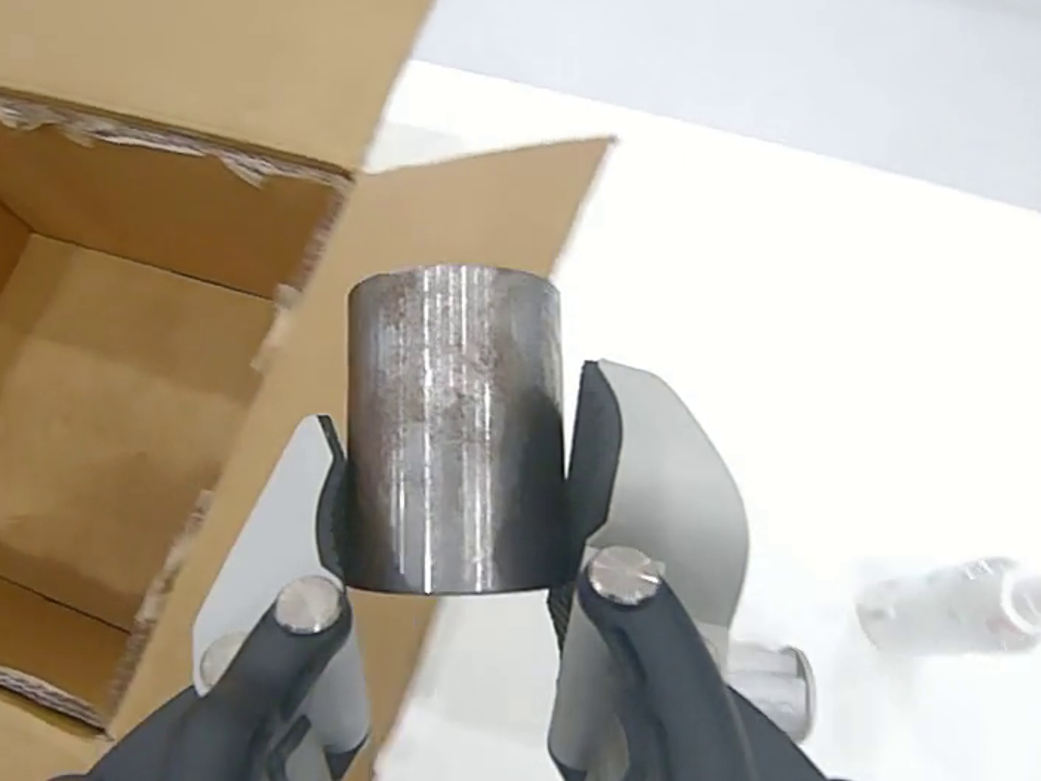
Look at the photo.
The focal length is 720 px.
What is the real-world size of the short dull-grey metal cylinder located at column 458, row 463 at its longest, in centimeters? about 5.0 centimeters
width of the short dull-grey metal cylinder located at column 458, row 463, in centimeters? about 3.4 centimeters
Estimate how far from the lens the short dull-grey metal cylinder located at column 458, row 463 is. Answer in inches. about 4.3 inches
